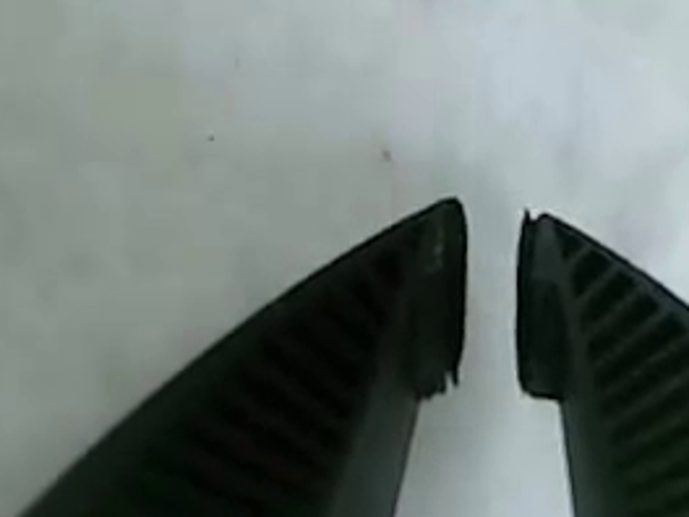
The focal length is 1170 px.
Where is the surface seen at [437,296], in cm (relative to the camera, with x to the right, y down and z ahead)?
(1.0, 0.4, 12.9)

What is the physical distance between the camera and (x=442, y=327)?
0.130 metres

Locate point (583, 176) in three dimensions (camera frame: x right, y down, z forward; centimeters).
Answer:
(3.0, -1.0, 14.9)

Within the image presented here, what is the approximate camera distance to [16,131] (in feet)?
0.516

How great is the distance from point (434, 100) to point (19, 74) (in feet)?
0.172

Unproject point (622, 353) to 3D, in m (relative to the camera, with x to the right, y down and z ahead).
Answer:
(0.027, 0.009, 0.113)

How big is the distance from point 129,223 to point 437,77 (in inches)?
1.69

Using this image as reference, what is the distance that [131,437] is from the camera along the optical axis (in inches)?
4.11

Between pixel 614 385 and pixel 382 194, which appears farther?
pixel 382 194

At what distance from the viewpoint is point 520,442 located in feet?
0.496

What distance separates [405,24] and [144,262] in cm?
4.5

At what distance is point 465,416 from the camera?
15.2 cm

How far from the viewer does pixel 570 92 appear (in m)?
0.148

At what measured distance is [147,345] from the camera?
0.156 meters

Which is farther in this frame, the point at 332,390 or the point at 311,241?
the point at 311,241

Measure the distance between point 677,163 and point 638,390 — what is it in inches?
1.93

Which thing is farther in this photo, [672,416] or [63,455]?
[63,455]

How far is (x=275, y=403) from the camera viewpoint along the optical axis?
109 mm

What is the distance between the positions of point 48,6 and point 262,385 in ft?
0.229

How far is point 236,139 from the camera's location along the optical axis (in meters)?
0.154
